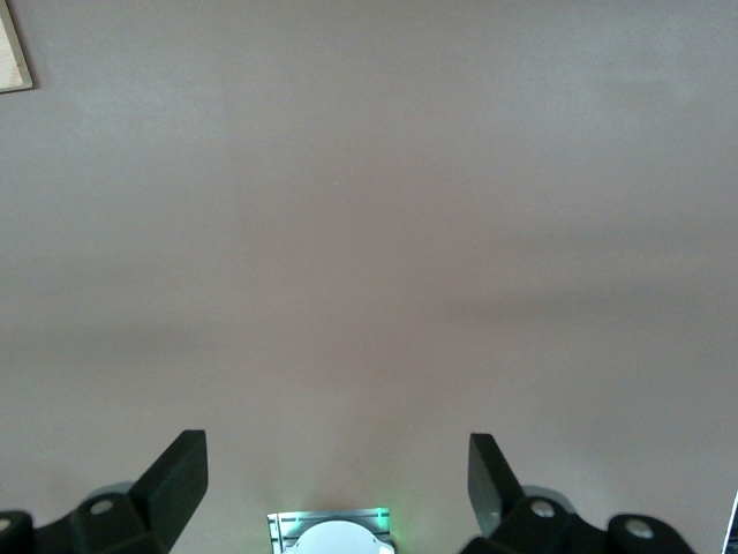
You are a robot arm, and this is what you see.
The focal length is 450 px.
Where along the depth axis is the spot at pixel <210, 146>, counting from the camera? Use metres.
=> 0.551
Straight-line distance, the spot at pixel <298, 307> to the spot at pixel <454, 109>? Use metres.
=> 0.328
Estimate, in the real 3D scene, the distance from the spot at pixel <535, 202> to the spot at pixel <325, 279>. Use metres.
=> 0.295
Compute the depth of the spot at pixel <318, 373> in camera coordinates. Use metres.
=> 0.646
